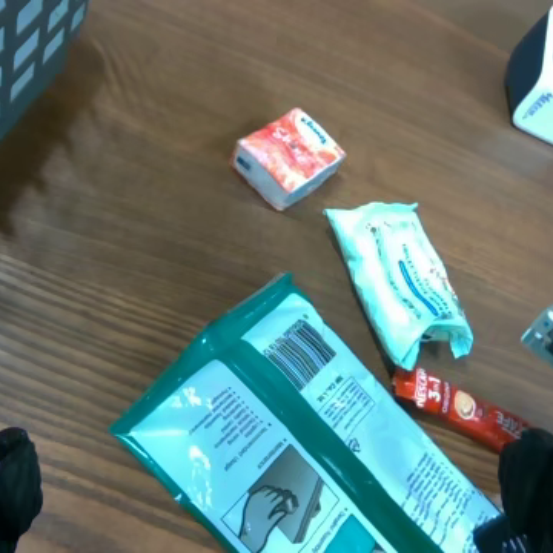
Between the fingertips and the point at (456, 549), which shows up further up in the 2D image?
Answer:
the fingertips
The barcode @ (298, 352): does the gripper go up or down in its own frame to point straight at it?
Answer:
down
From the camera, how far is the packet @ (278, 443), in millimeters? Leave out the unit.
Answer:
271
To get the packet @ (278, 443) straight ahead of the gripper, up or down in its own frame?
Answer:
down
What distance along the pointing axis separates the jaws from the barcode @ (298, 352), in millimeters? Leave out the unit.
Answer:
179
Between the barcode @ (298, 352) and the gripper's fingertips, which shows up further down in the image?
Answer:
the gripper's fingertips
